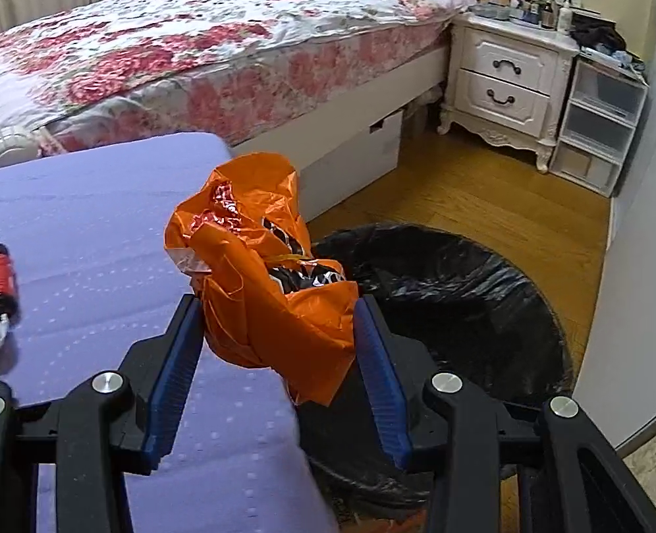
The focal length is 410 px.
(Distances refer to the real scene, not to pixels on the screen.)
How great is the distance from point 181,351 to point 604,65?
1675 mm

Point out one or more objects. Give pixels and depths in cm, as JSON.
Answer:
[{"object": "bed", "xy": [214, 44], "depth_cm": 69.8}, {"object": "crumpled orange plastic bag", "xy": [273, 281], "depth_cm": 10.9}, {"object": "red bottle", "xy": [0, 284], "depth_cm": 21.2}, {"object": "black-lined trash bin", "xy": [471, 301], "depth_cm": 38.0}]

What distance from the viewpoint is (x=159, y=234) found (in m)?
0.283

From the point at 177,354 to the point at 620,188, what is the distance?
71.09 inches

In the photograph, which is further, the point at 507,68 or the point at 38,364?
the point at 507,68

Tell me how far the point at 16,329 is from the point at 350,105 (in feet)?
3.450

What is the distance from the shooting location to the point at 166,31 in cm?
75.2

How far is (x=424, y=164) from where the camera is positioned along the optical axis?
1.535m

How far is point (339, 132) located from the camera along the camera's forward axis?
3.695 feet

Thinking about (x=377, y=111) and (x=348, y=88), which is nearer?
(x=348, y=88)

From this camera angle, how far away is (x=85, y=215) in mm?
297

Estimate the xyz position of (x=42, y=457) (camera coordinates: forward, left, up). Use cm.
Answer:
(5.8, 5.3, -4.0)

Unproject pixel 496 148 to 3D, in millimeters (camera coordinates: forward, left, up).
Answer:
(1648, -763, 495)

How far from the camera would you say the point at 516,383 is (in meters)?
0.338

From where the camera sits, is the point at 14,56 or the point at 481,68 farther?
the point at 481,68

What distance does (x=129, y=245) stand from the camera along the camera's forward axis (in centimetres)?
27.3

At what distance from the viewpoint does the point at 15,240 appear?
0.885 ft

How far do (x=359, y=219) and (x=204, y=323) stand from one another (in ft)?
3.946
